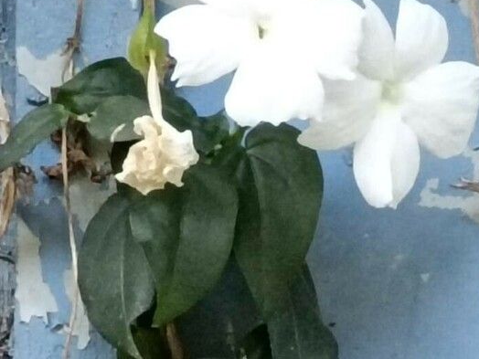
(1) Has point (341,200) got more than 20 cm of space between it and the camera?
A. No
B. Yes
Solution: B
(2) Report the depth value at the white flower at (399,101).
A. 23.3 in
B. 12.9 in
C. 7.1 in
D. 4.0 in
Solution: B
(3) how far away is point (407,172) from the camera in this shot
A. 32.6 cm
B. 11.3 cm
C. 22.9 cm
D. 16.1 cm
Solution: A
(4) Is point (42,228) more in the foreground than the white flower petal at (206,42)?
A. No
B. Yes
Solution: A
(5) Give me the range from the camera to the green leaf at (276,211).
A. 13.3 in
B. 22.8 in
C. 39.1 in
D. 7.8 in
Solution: A
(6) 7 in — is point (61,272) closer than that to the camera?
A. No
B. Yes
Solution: A
